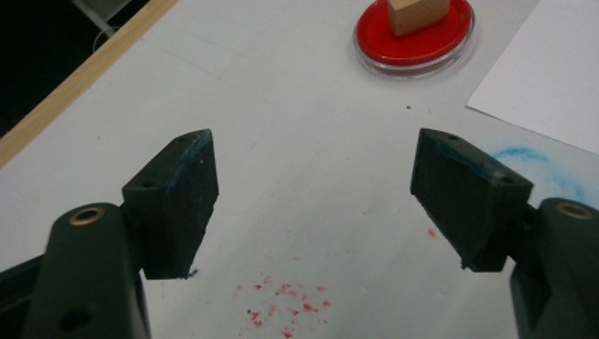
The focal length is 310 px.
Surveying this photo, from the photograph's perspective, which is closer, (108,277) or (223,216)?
(108,277)

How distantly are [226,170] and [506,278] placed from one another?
176 millimetres

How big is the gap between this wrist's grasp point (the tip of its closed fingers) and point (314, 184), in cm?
8.9

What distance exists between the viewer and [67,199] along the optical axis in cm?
26.0

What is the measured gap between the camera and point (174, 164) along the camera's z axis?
83 mm

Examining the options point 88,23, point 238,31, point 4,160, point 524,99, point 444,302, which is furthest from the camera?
point 88,23

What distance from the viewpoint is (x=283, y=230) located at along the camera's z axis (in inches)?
7.37

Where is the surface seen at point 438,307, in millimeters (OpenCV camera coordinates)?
(66, 66, 145)

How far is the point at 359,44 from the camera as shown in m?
0.22

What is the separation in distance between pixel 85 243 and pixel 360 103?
184 millimetres

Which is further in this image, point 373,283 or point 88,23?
point 88,23

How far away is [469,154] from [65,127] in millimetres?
366

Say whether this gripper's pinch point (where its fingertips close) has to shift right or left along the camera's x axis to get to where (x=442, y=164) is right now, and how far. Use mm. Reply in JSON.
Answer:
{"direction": "right", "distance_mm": 40}

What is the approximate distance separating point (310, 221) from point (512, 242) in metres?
0.12

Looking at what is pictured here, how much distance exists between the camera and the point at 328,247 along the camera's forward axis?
17.4cm

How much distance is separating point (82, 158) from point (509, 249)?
0.32m

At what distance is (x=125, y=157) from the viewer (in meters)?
0.26

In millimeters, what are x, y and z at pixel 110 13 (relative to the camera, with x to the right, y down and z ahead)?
(-865, -717, 1392)

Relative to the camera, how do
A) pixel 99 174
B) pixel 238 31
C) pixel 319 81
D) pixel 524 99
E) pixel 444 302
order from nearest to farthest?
pixel 444 302
pixel 524 99
pixel 319 81
pixel 99 174
pixel 238 31

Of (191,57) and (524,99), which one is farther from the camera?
(191,57)

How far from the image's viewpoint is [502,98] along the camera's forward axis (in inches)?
7.20

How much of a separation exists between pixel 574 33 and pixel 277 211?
21.4cm

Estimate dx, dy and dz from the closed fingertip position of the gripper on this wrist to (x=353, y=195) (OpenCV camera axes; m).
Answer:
(0.028, 0.020, 0.076)

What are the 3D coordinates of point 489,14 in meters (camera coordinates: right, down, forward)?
(0.133, -0.109, 0.213)

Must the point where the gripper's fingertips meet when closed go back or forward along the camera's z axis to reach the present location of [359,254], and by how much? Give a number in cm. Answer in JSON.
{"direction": "forward", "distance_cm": 6.0}

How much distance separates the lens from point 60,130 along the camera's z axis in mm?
311

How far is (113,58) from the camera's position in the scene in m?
0.37
